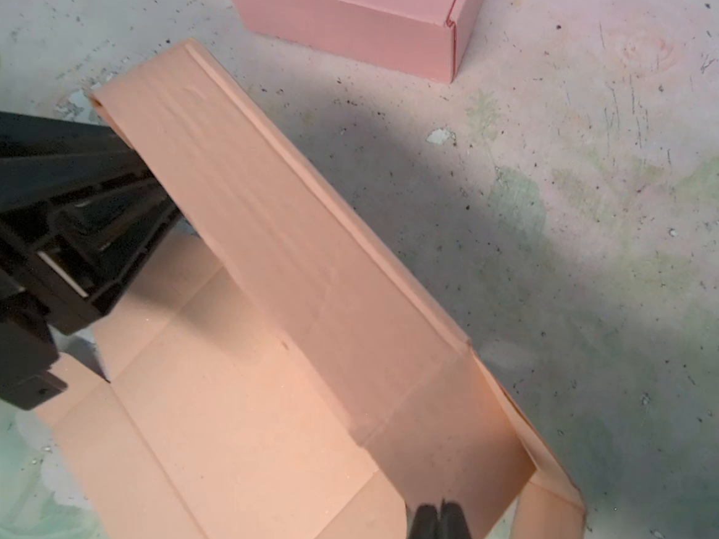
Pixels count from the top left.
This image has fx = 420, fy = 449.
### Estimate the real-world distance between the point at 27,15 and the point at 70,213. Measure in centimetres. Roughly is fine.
25 centimetres.

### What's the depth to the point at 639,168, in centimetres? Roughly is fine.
22 centimetres.

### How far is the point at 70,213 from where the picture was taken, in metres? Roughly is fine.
0.21 metres.

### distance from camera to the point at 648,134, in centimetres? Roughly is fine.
23 centimetres.

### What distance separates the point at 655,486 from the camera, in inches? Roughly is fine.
7 inches.

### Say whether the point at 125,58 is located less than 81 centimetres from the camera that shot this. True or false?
True.

